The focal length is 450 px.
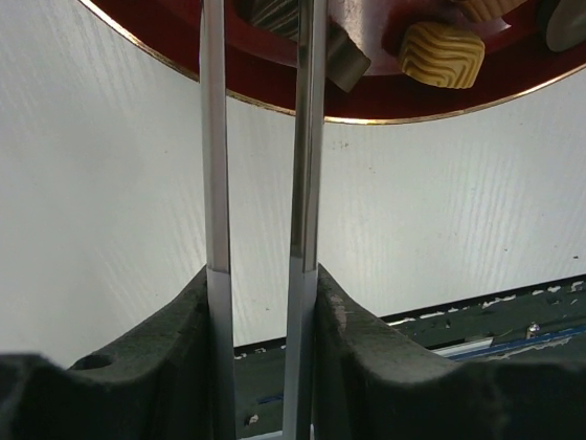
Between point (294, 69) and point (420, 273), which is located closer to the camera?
point (294, 69)

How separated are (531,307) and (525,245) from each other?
71mm

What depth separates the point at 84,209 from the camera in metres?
0.216

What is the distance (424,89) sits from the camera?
19.0 centimetres

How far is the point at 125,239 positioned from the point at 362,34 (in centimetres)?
15.3

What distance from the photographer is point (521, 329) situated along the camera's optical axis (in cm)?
35.7

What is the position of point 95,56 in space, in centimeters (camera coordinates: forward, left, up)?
(17.2, 7.8, 6.5)

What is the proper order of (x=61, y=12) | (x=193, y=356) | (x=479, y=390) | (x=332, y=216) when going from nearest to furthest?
1. (x=479, y=390)
2. (x=193, y=356)
3. (x=61, y=12)
4. (x=332, y=216)

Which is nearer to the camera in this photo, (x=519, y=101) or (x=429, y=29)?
(x=429, y=29)

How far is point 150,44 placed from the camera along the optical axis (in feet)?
0.487

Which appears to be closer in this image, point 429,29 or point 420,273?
point 429,29

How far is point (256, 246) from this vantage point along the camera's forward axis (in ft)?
0.830

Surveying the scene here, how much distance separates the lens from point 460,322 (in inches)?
13.23

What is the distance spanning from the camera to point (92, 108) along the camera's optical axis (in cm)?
18.5

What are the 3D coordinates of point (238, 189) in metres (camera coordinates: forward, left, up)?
(0.226, 0.028, 0.016)

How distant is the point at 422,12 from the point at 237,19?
2.92 inches

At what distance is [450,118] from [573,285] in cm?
19.1

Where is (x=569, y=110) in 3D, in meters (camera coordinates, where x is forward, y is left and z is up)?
(0.232, -0.139, 0.055)

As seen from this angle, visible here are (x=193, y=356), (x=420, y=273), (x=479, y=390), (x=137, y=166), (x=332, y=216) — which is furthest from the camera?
(x=420, y=273)

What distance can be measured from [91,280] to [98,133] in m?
0.094

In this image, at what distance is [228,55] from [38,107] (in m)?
0.083

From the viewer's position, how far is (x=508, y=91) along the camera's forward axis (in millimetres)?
188

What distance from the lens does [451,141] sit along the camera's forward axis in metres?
0.231
